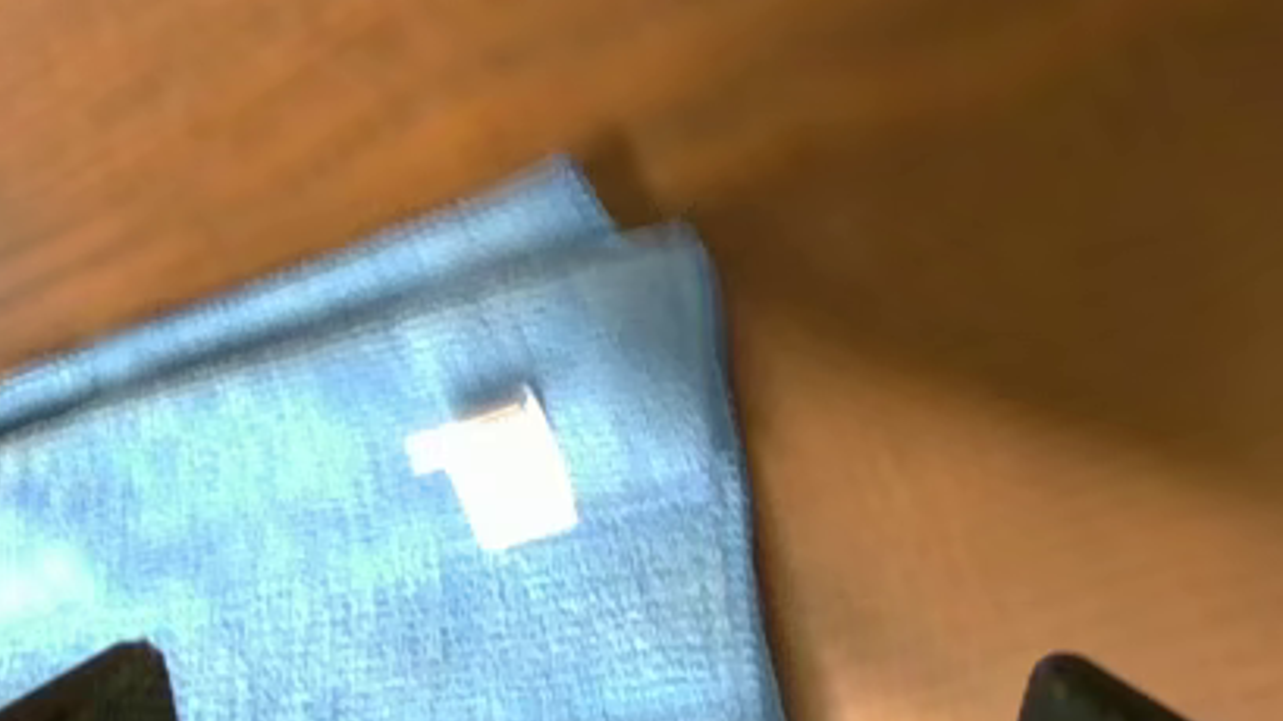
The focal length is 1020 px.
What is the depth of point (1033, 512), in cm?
16.3
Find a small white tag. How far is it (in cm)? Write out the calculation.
Location: (494, 449)
Edges: (469, 418), (520, 543)
Span in the image = √((520 − 469)² + (543 − 418)²) = 135 px
Physical span ≈ 2.7 cm
Depth = focal length × physical span / span in the image = 1020 × 2.7 / 135 = 20.4 cm
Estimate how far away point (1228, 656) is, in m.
0.151
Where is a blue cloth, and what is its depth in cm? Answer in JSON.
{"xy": [481, 719], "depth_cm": 19.7}
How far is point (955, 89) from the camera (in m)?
0.174
